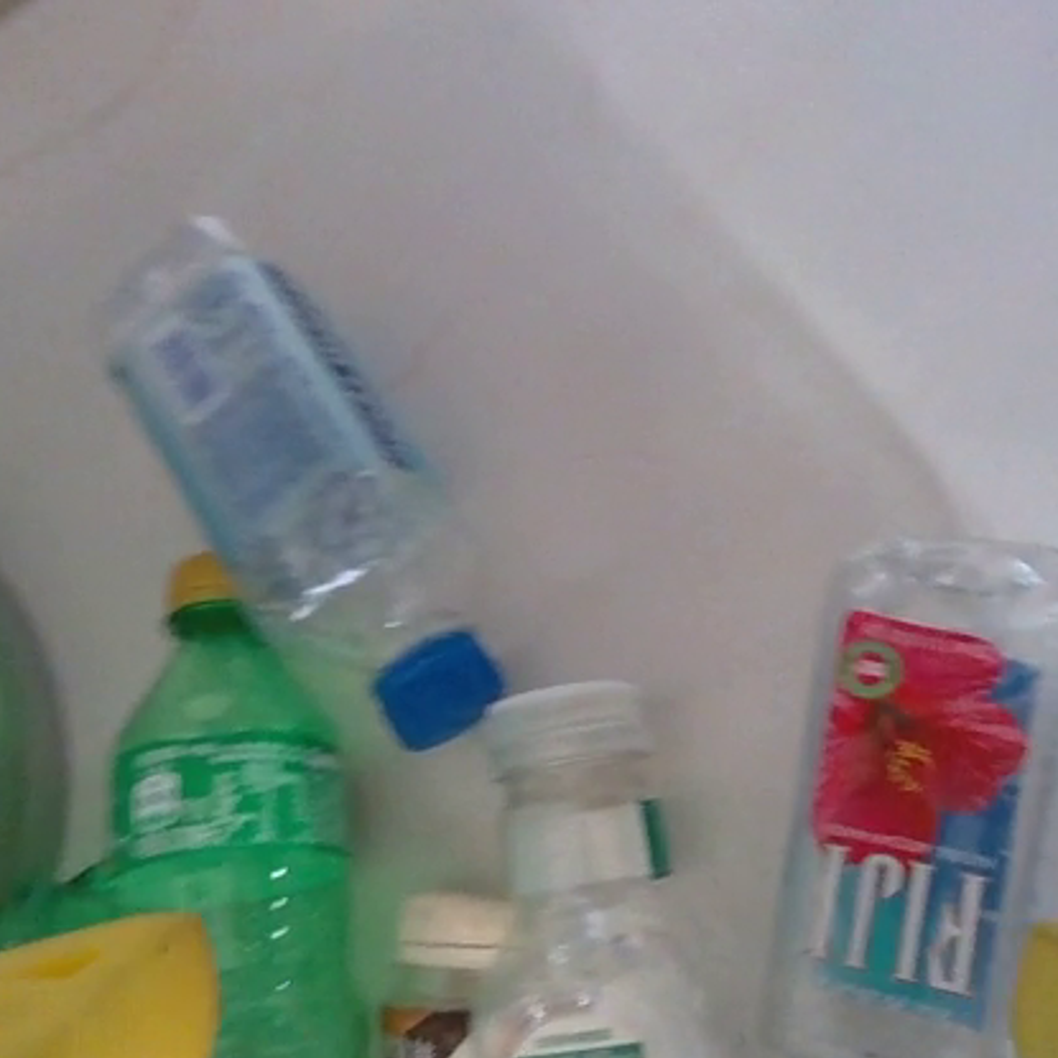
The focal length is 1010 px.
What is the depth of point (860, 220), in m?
0.281
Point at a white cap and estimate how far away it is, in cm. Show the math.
Position in the image: (447, 929)
Opposite edges: (452, 966), (457, 895)
Apparent size = √((457 - 452)² + (966 - 895)²) = 71 px
True size ≈ 1.7 cm
Depth = focal length · true size / apparent size = 1010 · 1.7 / 71 = 24.2 cm
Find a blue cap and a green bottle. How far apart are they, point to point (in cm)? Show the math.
Blue cap: at (437, 689), depth ≈ 25.6 cm
Green bottle: at (228, 776), depth ≈ 24.7 cm
Offset across the image ≈ 5.5 cm
Depth offset = 25.6 - 24.7 = 0.9 cm
Distance = √(offset across the image² + depth offset²) = √(5.5² + 0.9²) = 5.6 cm
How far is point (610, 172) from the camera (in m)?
0.306
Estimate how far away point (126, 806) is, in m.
0.247
